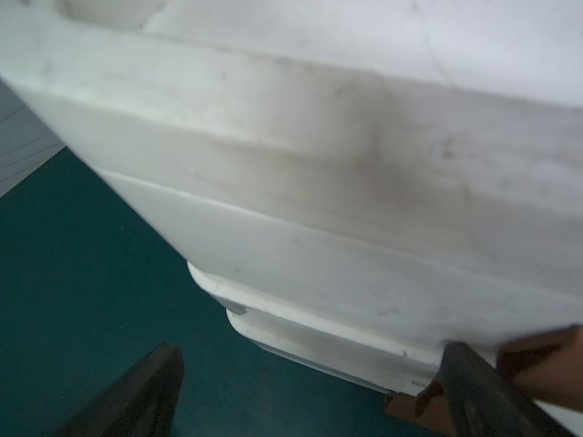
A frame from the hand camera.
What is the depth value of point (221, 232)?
The estimated depth of point (221, 232) from the camera is 2.9 inches.
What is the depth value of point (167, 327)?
The estimated depth of point (167, 327) from the camera is 10.9 inches.
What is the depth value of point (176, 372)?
The estimated depth of point (176, 372) from the camera is 3.9 inches.
